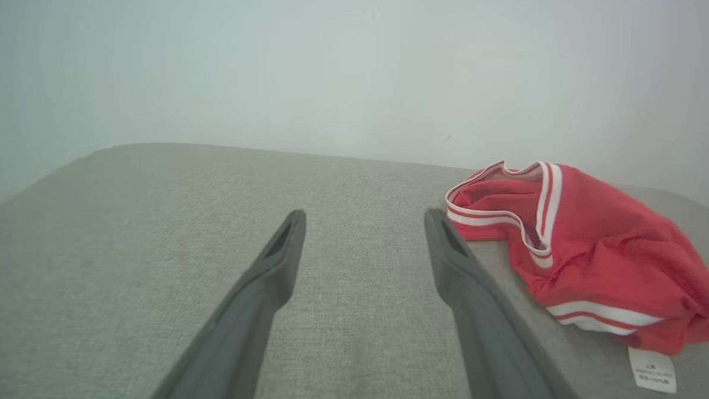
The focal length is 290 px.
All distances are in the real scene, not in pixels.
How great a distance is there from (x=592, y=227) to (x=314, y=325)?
224 millimetres

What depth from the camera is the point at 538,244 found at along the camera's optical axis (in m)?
0.235

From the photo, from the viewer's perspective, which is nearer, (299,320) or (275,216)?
(299,320)

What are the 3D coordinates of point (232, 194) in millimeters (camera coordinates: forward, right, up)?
(316, -131, 5)

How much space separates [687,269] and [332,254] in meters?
0.243

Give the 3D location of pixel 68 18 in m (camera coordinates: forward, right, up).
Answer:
(0.493, -0.497, 0.315)

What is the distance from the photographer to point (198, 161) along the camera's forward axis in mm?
388

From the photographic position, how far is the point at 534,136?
2.006 feet

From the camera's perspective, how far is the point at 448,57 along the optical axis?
1.768 feet

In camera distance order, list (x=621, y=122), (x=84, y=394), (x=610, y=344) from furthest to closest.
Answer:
(x=621, y=122) > (x=610, y=344) > (x=84, y=394)

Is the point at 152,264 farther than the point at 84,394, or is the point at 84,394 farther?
the point at 152,264

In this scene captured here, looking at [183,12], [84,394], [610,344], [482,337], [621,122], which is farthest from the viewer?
[621,122]

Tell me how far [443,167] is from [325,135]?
10.48 inches

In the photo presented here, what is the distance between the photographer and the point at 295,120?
0.588 meters

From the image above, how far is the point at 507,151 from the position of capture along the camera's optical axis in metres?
0.628

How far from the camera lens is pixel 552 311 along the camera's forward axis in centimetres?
21.2

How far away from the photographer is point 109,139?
59.3cm

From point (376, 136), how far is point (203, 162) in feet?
1.118

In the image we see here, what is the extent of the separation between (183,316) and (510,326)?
20.4cm

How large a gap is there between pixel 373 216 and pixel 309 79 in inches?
14.37

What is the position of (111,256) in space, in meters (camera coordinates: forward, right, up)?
(0.229, -0.194, -0.046)

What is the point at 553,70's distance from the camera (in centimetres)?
55.0

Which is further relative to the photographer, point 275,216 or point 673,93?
point 673,93
